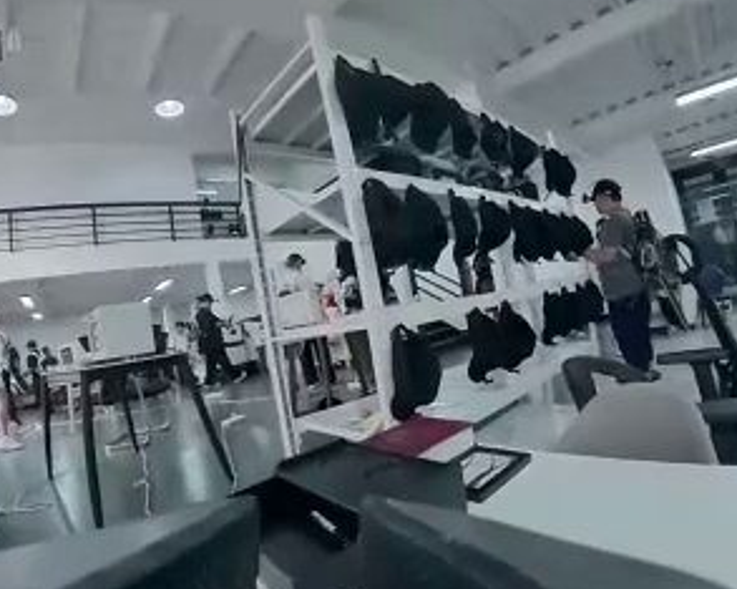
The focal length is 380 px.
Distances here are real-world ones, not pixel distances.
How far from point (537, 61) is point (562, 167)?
4.302ft

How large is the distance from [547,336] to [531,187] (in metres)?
0.987

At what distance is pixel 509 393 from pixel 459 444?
33.25 inches

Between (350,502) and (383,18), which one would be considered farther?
(383,18)

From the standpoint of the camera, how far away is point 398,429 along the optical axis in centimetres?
71.9

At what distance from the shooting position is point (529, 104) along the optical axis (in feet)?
11.804

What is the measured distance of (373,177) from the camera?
105.2cm

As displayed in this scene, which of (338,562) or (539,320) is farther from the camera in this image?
(539,320)

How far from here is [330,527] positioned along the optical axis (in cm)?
44.4

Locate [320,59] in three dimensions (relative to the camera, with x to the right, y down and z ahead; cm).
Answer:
(-12.5, -71.7, 105.4)

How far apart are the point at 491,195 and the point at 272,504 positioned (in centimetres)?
144.2

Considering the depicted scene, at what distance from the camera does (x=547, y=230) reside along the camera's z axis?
179.5cm

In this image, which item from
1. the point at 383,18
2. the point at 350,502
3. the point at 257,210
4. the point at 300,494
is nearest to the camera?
the point at 350,502

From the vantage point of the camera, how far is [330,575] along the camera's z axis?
0.990ft

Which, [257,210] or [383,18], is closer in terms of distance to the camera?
[257,210]

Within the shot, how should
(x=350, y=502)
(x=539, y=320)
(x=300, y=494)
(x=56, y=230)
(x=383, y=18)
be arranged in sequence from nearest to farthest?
(x=350, y=502) < (x=300, y=494) < (x=539, y=320) < (x=383, y=18) < (x=56, y=230)

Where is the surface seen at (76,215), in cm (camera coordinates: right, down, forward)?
(-468.9, -137.6, 503.0)

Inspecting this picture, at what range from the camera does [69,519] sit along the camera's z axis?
4.155 ft

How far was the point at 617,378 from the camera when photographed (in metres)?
1.549

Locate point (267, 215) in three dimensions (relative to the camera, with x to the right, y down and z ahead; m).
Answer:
(-0.386, -0.313, 1.428)

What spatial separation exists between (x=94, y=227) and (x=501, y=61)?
6011 millimetres

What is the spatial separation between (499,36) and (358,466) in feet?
10.525

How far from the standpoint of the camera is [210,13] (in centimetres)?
154.1
